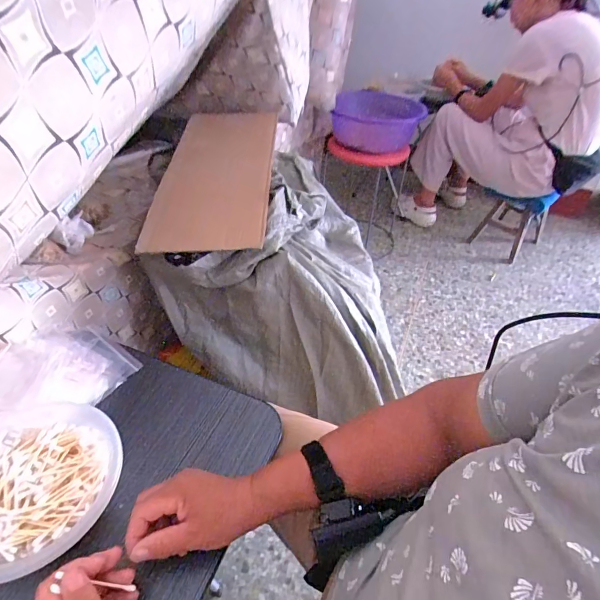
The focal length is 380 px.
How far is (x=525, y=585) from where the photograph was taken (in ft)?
0.616

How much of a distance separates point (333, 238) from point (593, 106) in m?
1.008

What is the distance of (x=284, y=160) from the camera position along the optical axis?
90.6cm

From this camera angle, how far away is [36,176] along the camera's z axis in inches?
14.00

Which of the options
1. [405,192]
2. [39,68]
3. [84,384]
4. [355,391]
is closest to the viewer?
[39,68]

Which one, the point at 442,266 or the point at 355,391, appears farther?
the point at 442,266

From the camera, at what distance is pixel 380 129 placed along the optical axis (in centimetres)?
138.9

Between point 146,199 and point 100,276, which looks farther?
point 146,199

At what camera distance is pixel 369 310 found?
2.439ft

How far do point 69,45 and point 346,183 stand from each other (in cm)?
191.2

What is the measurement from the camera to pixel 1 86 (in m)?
0.308

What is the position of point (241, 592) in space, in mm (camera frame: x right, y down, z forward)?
(-115, 578, 759)

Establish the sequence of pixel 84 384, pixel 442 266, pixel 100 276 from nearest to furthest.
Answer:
1. pixel 84 384
2. pixel 100 276
3. pixel 442 266

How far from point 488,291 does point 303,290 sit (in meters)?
1.153

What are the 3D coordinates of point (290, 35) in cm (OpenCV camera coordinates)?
(-2.0, -57.2, 82.9)

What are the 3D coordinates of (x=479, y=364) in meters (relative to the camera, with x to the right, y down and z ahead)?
(0.580, 0.209, 1.242)

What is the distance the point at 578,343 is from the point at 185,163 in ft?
2.190

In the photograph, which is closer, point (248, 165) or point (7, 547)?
point (7, 547)

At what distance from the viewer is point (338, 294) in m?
0.694

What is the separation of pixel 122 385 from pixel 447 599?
465 millimetres

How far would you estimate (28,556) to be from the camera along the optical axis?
333mm

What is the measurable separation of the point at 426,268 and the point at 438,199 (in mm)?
573

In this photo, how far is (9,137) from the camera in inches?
12.70
